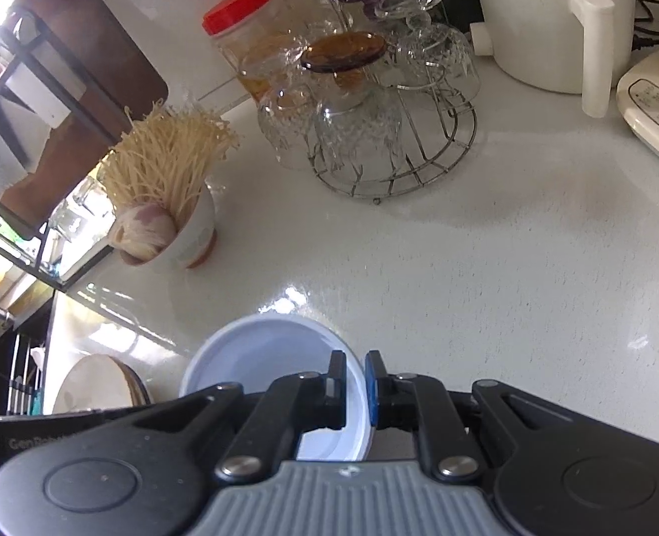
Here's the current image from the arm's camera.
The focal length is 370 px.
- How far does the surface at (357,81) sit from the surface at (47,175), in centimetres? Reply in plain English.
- It's about 48.6 centimetres.
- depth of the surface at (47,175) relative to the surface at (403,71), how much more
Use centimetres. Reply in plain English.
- 17.5 centimetres more distance.
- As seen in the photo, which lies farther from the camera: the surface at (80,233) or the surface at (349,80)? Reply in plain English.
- The more distant is the surface at (80,233).
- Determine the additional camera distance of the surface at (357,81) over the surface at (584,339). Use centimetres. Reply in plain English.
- Something like 3.7 centimetres.
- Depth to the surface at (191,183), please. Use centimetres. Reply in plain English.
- 31.5 centimetres from the camera.
